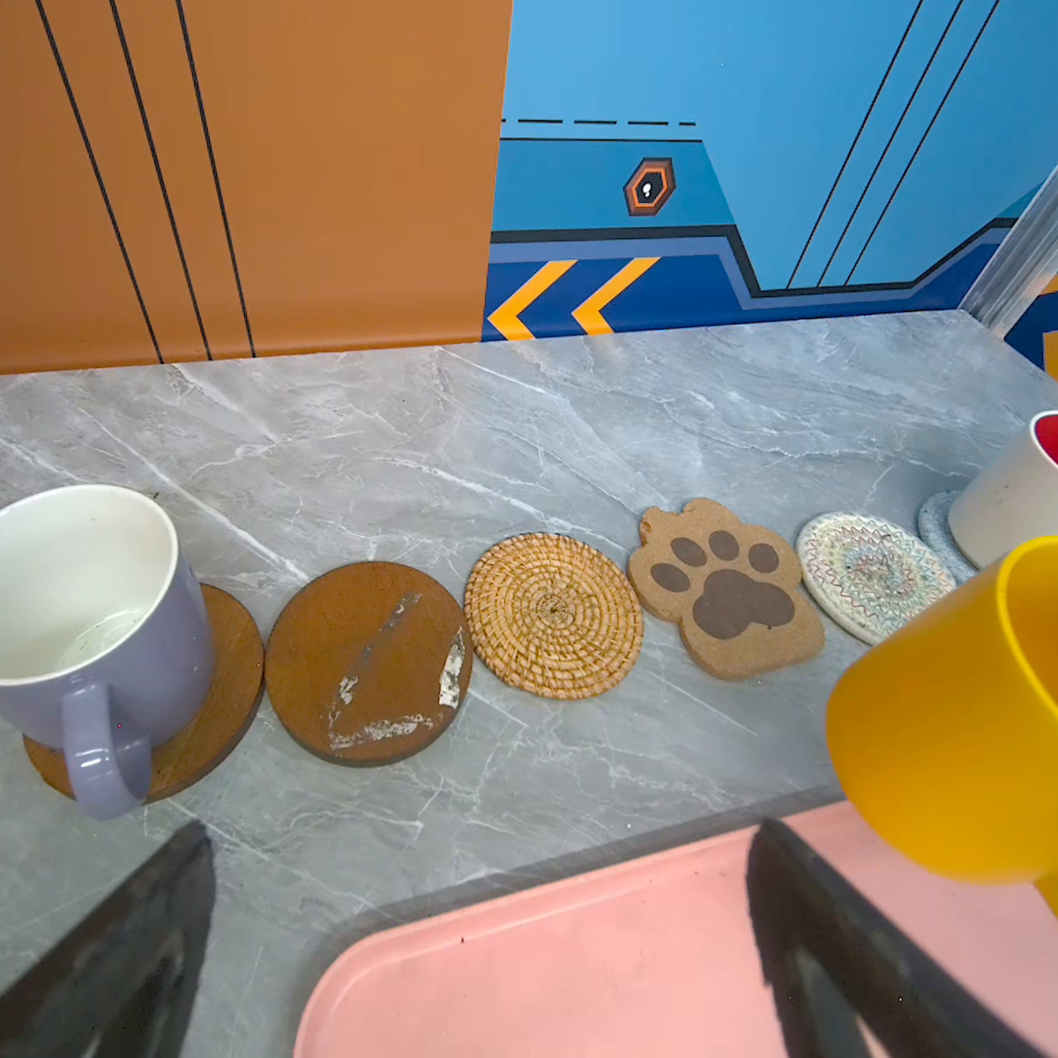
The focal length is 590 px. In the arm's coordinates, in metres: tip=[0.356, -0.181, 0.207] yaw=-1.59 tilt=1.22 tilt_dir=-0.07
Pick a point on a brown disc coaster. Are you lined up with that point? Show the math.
Brown disc coaster: at (366, 670)
Spot straight below the gripper: (422, 1010)
Error right in the image ≈ -0.038 m
Error up in the image ≈ 0.130 m
Image right, in the arm's axes = (cos(yaw), sin(yaw)) = (cos(-1.59), sin(-1.59)) = (-0.019, -1.000)
Image up, in the arm's axes = (-sin(yaw), cos(yaw)) = (1.000, -0.019)
Move = error right · image right + error up · image up = -0.038 · (-0.019, -1.000) + 0.130 · (1.000, -0.019) = (0.131, 0.036) m
New position = tip + move = (0.356, -0.181) + (0.131, 0.036) = (0.487, -0.145) m
Distance to move = √(0.131² + 0.036²) = 0.136 m
Lined up (within 0.02 m)? 0.136 ≥ 0.02, so no
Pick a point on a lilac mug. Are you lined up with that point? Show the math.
Lilac mug: at (66, 619)
Spot straight below the gripper: (422, 1010)
Error right in the image ≈ -0.180 m
Error up in the image ≈ 0.137 m
Image right, in the arm's axes = (cos(yaw), sin(yaw)) = (cos(-1.59), sin(-1.59)) = (-0.019, -1.000)
Image up, in the arm's axes = (-sin(yaw), cos(yaw)) = (1.000, -0.019)
Move = error right · image right + error up · image up = -0.180 · (-0.019, -1.000) + 0.137 · (1.000, -0.019) = (0.140, 0.177) m
New position = tip + move = (0.356, -0.181) + (0.140, 0.177) = (0.496, -0.004) m
Distance to move = √(0.140² + 0.177²) = 0.226 m
Lined up (within 0.02 m)? 0.226 ≥ 0.02, so no
